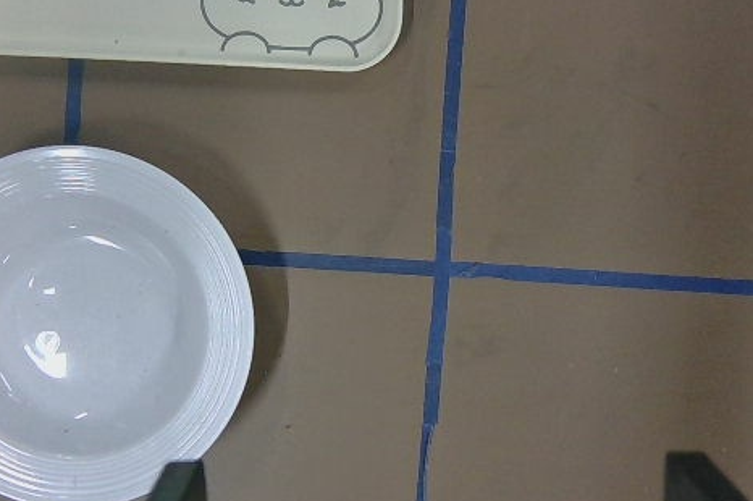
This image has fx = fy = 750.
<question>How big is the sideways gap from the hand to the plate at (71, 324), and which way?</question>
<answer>0.207 meters to the left</answer>
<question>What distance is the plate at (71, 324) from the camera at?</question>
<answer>~0.482 meters</answer>
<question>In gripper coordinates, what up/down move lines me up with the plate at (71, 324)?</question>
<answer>0.056 meters down</answer>
